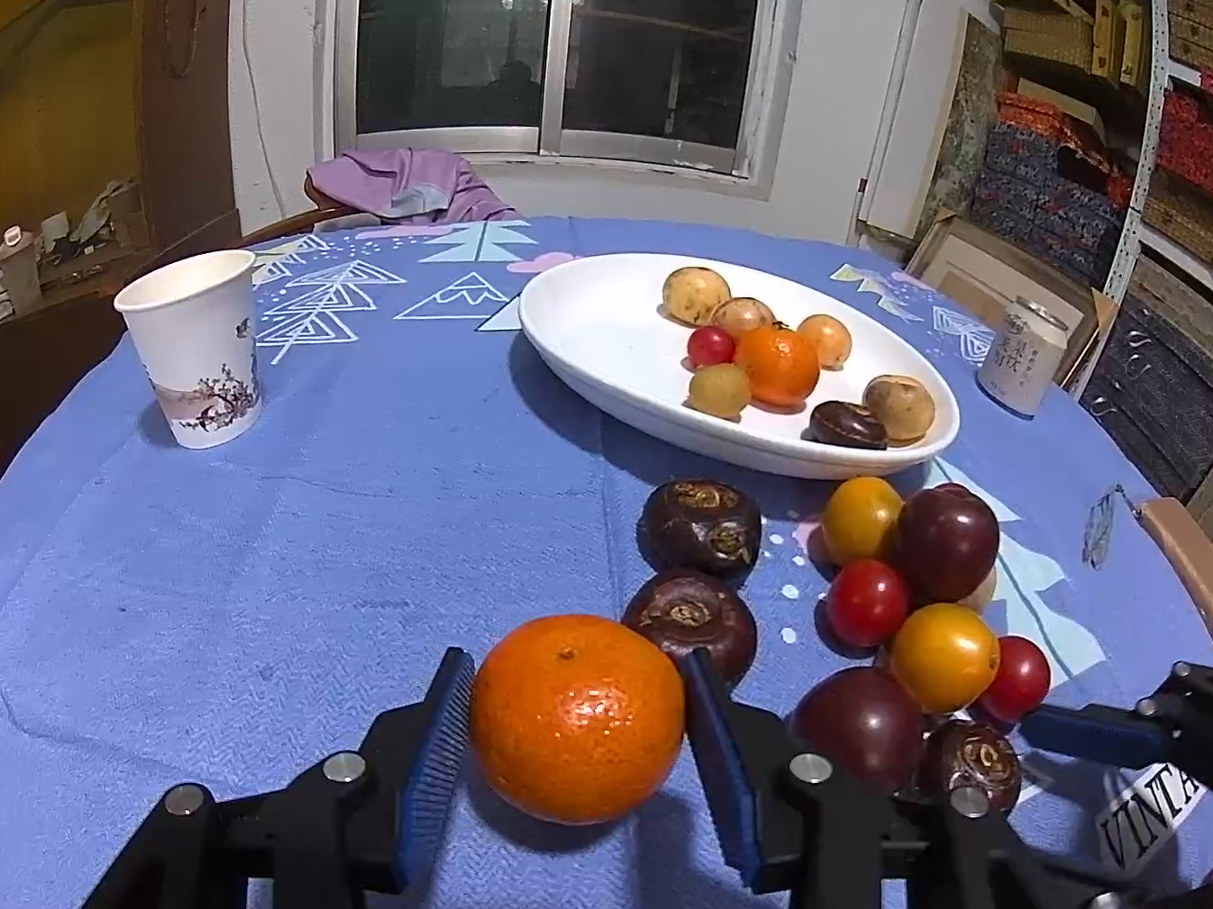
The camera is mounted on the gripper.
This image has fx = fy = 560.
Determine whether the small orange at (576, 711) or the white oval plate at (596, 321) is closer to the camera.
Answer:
the small orange
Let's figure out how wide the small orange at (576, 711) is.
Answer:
4.3cm
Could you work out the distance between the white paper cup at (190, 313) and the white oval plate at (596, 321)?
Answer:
23.1cm
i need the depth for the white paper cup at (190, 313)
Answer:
18.1cm
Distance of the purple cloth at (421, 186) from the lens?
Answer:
89.4cm
